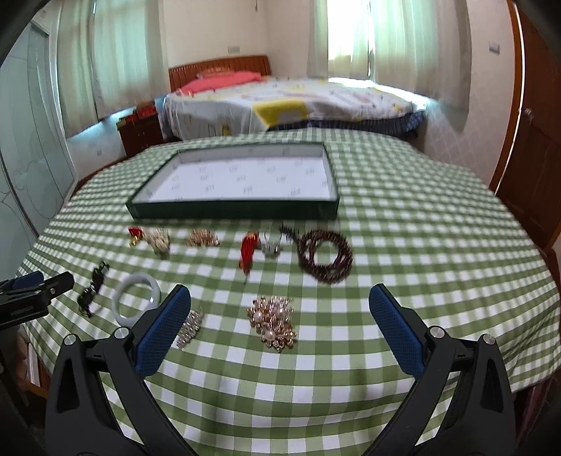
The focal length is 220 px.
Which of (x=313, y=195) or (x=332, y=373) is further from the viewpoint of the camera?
(x=313, y=195)

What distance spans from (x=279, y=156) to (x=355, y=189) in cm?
18.3

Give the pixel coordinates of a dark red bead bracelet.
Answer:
(324, 257)

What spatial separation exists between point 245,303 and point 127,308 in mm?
143

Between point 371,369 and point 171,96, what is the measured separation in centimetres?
259.2

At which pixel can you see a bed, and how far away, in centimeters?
[298, 98], 75.1 centimeters

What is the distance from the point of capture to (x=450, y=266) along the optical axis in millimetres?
210

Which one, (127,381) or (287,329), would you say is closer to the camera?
(127,381)

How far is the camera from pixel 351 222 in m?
0.281

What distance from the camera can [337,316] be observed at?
0.184 m

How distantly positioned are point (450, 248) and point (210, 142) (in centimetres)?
62.7

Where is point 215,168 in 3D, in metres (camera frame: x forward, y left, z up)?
(0.427, 0.135, 0.122)

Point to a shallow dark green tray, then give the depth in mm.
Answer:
(231, 210), 284 mm

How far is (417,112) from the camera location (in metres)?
1.188

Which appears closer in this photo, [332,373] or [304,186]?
[332,373]

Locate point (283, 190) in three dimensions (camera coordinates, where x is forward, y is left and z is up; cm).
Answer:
(34.5, -0.6, 5.8)

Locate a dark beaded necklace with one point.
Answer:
(93, 287)

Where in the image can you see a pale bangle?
(136,293)

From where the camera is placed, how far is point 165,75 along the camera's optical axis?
172.5 cm

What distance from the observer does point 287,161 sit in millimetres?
425

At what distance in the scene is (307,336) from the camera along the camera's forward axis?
0.171 metres

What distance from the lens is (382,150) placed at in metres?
0.472
